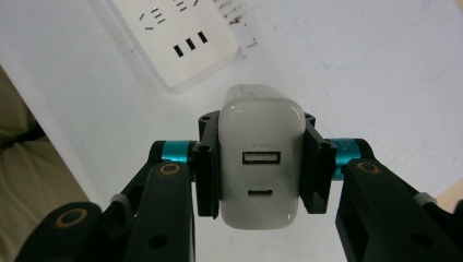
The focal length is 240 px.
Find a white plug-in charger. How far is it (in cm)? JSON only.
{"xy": [261, 119], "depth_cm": 9.1}
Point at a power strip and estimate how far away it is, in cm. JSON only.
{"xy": [183, 35], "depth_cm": 23.4}
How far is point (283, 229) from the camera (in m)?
0.268
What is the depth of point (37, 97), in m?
0.244
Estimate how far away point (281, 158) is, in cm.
9.4
